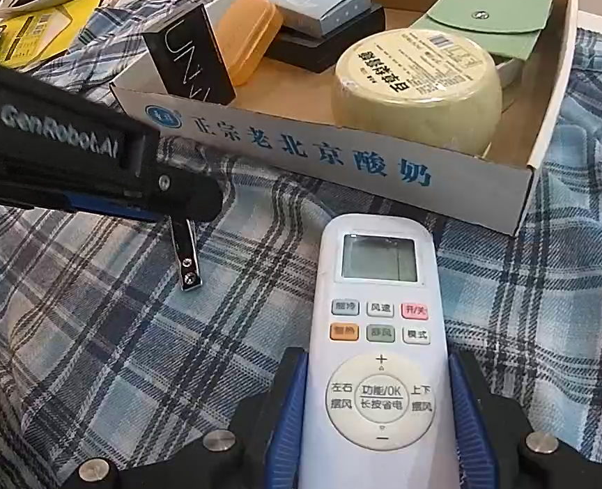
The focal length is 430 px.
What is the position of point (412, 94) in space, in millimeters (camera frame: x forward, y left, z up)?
(145, -39, 55)

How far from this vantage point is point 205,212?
0.571 feet

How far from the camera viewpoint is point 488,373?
0.121m

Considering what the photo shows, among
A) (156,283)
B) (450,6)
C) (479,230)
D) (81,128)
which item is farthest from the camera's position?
(450,6)

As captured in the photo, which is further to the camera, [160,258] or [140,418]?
[160,258]

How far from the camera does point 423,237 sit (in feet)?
0.479

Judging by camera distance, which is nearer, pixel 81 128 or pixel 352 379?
pixel 81 128

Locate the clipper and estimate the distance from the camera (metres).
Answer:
(185, 253), 0.182 metres

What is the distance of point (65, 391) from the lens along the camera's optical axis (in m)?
0.159

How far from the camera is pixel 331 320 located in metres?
0.125

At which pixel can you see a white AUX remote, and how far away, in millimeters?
(380, 412), 104 millimeters

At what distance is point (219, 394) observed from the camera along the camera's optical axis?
146 millimetres

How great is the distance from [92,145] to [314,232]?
10.2 centimetres

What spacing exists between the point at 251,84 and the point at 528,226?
19.0 cm

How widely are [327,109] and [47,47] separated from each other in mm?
473

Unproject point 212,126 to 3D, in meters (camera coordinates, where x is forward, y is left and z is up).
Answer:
(0.204, 0.045, 0.058)

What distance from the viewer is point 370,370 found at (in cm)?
11.2

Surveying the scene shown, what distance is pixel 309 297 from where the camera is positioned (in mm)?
161

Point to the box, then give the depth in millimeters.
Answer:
(348,166), 174 millimeters

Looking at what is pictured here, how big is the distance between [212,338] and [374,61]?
128mm
